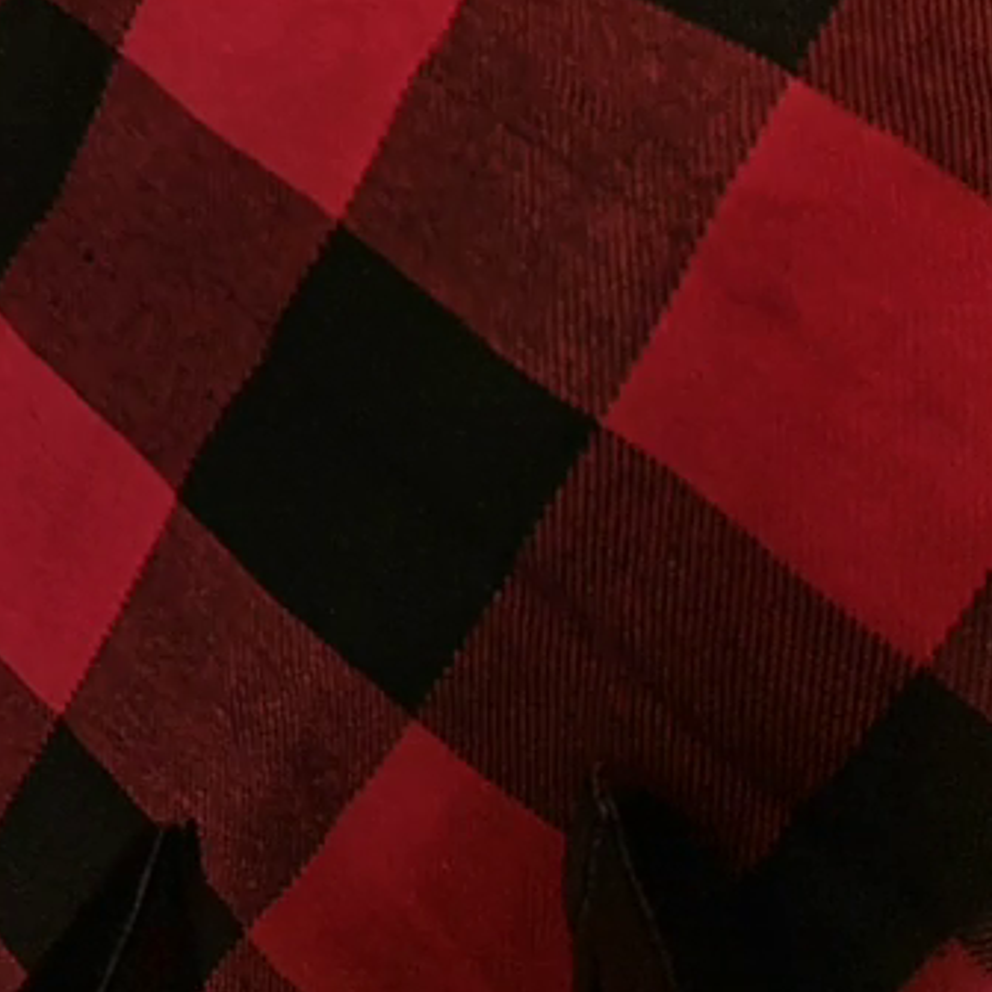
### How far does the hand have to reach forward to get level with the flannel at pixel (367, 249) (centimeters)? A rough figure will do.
5

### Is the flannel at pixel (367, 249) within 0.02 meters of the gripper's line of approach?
No

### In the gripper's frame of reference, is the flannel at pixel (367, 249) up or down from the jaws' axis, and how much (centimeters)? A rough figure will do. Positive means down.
-5

